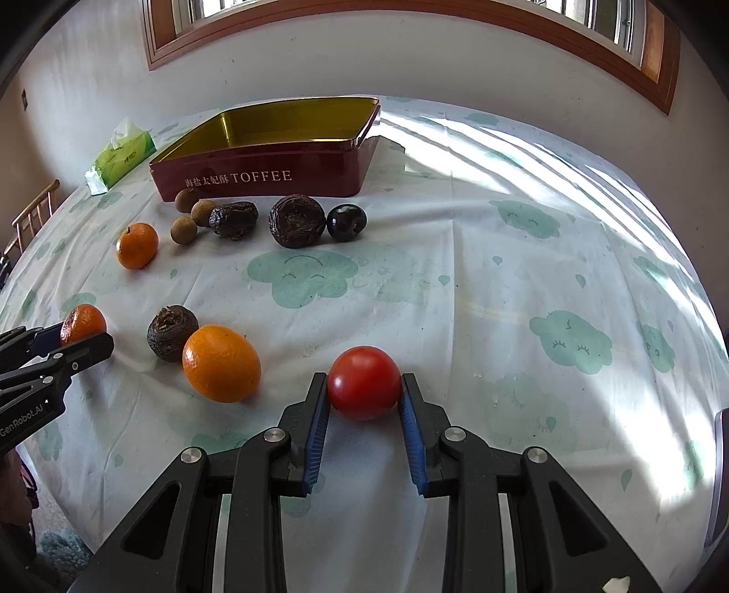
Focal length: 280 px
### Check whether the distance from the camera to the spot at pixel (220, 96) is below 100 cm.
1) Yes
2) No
1) Yes

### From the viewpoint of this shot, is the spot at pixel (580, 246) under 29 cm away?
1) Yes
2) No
1) Yes

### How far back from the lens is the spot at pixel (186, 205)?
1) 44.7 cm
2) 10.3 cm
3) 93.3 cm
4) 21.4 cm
4) 21.4 cm

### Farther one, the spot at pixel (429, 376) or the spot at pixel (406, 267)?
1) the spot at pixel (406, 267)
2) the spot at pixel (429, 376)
1) the spot at pixel (406, 267)

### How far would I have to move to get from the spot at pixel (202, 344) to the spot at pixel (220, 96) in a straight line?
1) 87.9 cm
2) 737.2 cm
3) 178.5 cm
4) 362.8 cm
1) 87.9 cm

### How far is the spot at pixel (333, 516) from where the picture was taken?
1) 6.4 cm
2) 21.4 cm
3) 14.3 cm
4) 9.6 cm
4) 9.6 cm

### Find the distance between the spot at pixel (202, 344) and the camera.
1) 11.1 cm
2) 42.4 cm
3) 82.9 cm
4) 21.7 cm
1) 11.1 cm

